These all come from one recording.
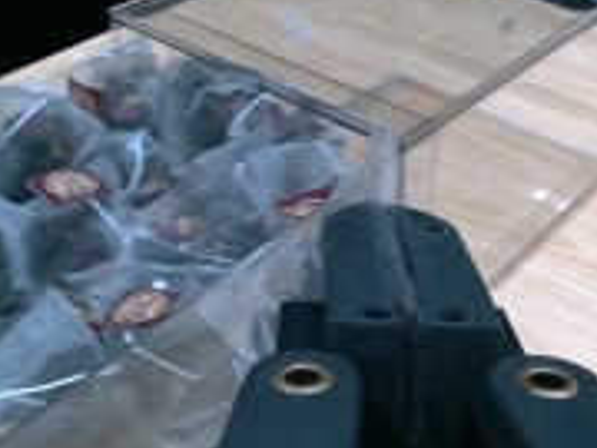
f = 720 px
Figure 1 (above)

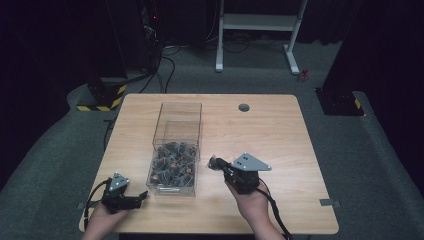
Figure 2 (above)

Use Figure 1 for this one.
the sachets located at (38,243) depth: 222 mm
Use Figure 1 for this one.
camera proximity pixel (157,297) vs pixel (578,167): Pixel (157,297)
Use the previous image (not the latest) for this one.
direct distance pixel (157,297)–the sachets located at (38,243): 44 mm
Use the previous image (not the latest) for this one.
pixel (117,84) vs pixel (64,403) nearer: Pixel (64,403)
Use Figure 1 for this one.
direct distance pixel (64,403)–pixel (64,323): 24 mm
